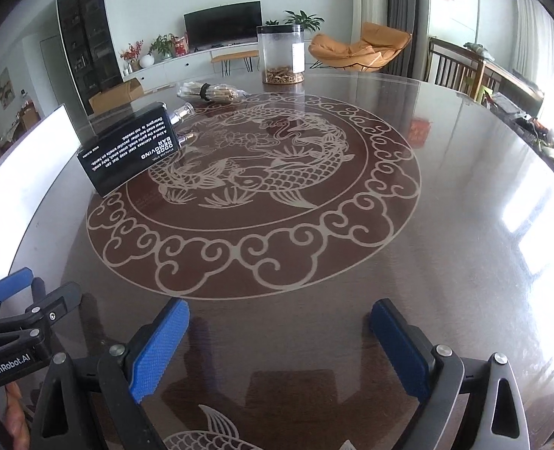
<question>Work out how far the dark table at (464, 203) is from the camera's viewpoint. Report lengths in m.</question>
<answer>0.165</answer>
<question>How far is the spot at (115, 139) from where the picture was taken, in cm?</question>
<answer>17.6</answer>
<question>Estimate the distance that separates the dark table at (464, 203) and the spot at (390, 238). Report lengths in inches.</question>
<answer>4.0</answer>
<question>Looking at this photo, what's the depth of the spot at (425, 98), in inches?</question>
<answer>13.9</answer>
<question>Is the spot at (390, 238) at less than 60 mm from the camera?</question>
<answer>No.</answer>
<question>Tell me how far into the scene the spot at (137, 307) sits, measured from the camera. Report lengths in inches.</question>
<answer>4.8</answer>
